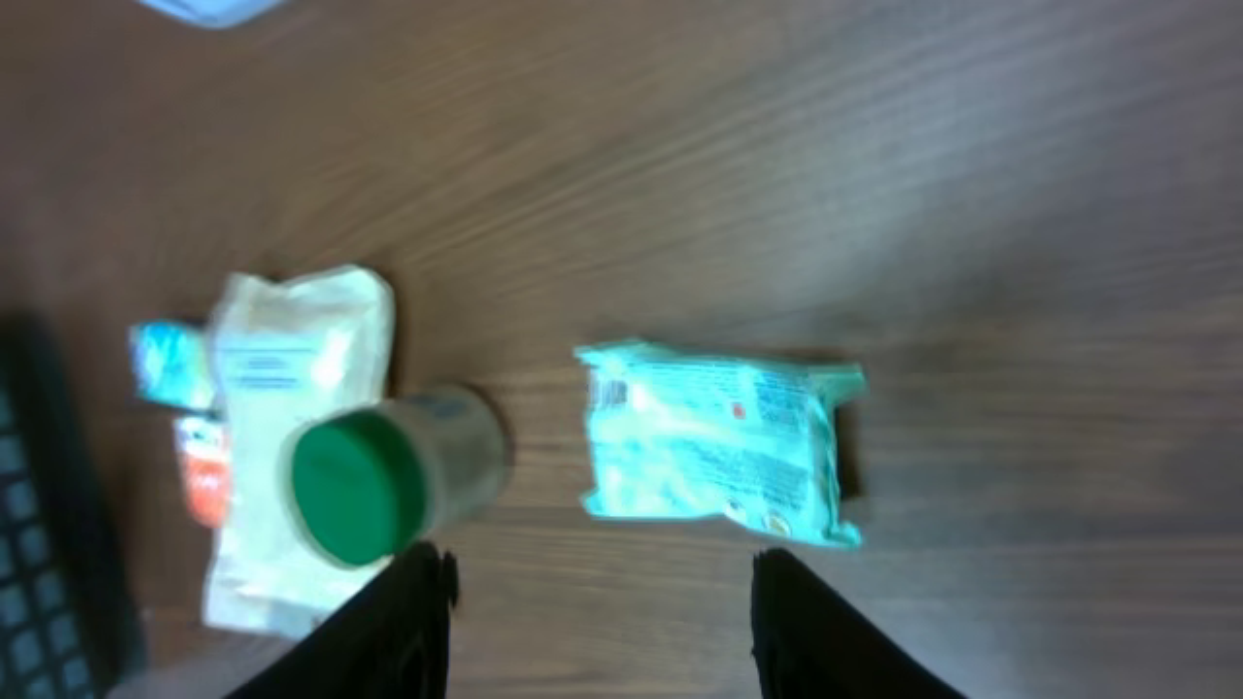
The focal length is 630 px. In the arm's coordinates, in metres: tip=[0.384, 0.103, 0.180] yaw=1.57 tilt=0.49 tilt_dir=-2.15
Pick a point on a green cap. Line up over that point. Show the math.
Green cap: pixel (356, 472)
Where the gripper would land: (792, 377)
Gap right in the picture ~ -0.165 m
Gap up in the picture ~ -0.045 m
Picture right, in the arm's axes = (cos(yaw), sin(yaw)) = (cos(1.57), sin(1.57)) = (0.001, 1.000)
Picture up, in the arm's axes = (-sin(yaw), cos(yaw)) = (-1.000, 0.001)
Move = gap right * picture right + gap up * picture up = -0.165 * (0.001, 1.000) + (-0.045) * (-1.000, 0.001) = (0.045, -0.165) m
New position = tip + move = (0.384, 0.103) + (0.045, -0.165) = (0.429, -0.062) m
Distance to move = sqrt(0.045**2 + (-0.165)**2) = 0.171 m
Lined up to begin with (within 0.02 m)? 0.171 >= 0.02, so no
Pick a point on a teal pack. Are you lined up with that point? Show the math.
Teal pack: pixel (709, 426)
Where the gripper would land: (792, 377)
Gap right in the picture ~ -0.031 m
Gap up in the picture ~ -0.024 m
Picture right, in the arm's axes = (cos(yaw), sin(yaw)) = (cos(1.57), sin(1.57)) = (0.001, 1.000)
Picture up, in the arm's axes = (-sin(yaw), cos(yaw)) = (-1.000, 0.001)
Move = gap right * picture right + gap up * picture up = -0.031 * (0.001, 1.000) + (-0.024) * (-1.000, 0.001) = (0.024, -0.031) m
New position = tip + move = (0.384, 0.103) + (0.024, -0.031) = (0.408, 0.072) m
Distance to move = sqrt(0.024**2 + (-0.031)**2) = 0.039 m
Lined up (within 0.02 m)? 0.039 >= 0.02, so no
